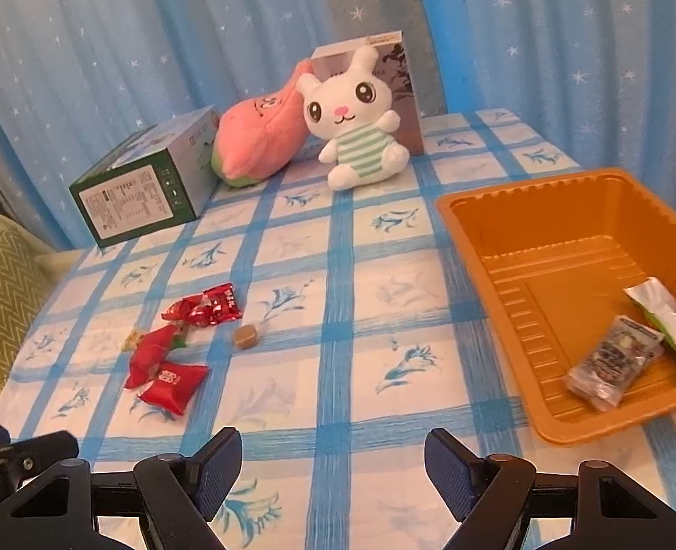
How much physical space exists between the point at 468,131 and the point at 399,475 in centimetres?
61.5

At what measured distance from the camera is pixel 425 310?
15.61 inches

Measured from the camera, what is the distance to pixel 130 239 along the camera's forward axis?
695 millimetres

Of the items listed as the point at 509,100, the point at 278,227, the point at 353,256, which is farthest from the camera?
the point at 509,100

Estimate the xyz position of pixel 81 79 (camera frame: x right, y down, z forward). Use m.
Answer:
(-0.686, -0.558, 0.971)

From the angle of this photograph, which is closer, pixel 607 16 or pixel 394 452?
pixel 394 452

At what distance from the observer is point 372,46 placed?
0.572m

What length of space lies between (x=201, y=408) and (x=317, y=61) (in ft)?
1.665

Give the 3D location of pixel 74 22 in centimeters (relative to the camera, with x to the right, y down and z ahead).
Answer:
(-66.4, -68.1, 85.4)

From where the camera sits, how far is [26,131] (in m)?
1.115

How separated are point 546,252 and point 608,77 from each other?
53.0cm

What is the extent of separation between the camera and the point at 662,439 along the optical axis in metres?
0.232

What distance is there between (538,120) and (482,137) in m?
0.201

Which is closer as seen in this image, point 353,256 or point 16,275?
point 353,256

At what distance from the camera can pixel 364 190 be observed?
608 millimetres

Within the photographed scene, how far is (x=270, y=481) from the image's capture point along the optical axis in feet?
0.959

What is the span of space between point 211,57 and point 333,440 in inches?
35.34

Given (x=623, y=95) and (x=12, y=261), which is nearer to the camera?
(x=623, y=95)

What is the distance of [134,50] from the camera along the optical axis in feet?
2.818

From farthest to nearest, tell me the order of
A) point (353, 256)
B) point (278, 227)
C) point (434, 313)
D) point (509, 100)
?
point (509, 100)
point (278, 227)
point (353, 256)
point (434, 313)

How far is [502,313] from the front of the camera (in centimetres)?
28.1

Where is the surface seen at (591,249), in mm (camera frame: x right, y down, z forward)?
(261, -33, 405)

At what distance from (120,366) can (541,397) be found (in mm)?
419
